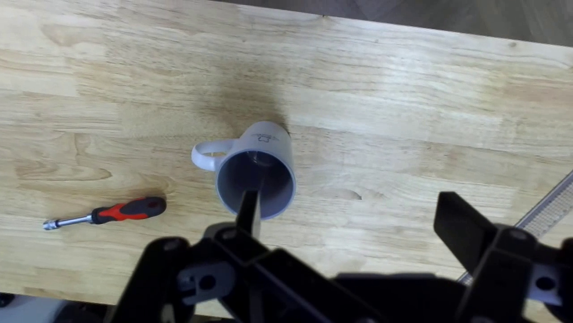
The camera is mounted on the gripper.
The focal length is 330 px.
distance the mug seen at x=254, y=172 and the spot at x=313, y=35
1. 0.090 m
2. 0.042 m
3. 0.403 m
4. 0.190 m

4. 0.190 m

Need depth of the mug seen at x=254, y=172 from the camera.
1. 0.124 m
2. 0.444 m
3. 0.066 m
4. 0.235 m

2. 0.444 m

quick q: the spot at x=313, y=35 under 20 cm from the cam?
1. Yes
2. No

2. No

